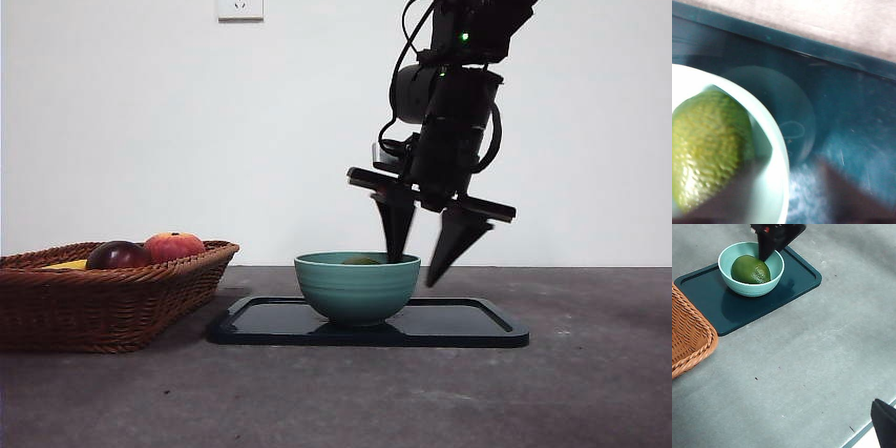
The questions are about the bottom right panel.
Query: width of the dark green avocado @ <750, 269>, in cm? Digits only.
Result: 7.0
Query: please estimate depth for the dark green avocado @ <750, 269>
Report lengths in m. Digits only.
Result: 0.502
